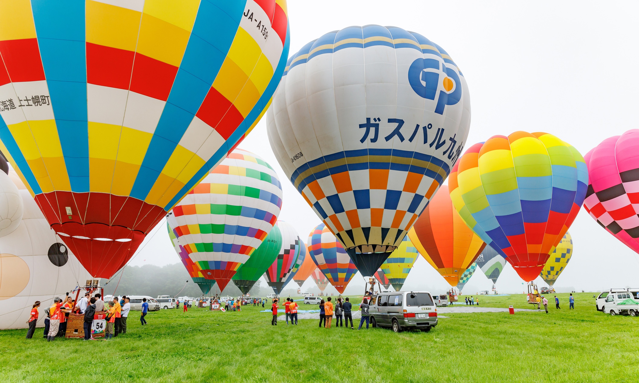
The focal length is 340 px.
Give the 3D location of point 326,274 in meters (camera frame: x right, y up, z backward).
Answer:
(0.69, -8.27, -33.94)

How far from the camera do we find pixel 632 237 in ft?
70.5

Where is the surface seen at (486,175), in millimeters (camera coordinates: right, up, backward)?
(9372, 927, -19109)

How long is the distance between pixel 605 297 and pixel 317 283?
4472cm

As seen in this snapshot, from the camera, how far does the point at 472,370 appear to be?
547cm

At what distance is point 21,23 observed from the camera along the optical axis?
6.44 m

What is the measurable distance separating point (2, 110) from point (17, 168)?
128cm

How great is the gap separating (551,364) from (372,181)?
8.07m

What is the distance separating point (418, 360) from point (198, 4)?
8531 mm

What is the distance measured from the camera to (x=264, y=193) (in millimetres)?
20984

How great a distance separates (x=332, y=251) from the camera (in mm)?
32969

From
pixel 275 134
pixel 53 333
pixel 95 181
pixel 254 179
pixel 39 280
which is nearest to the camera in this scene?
pixel 95 181

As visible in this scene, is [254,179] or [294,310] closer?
[294,310]

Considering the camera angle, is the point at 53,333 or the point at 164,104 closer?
the point at 164,104

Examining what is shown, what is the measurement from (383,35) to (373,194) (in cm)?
671

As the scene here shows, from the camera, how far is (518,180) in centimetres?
1819

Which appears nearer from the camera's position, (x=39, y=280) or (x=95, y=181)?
(x=95, y=181)

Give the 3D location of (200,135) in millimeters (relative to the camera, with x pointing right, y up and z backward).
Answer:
(-2865, 1362, -8195)

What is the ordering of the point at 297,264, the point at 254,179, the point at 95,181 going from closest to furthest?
1. the point at 95,181
2. the point at 254,179
3. the point at 297,264

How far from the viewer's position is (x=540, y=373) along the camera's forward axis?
209 inches

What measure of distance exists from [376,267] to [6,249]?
500 inches

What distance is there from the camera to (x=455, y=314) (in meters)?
16.8

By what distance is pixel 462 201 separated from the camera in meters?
20.9
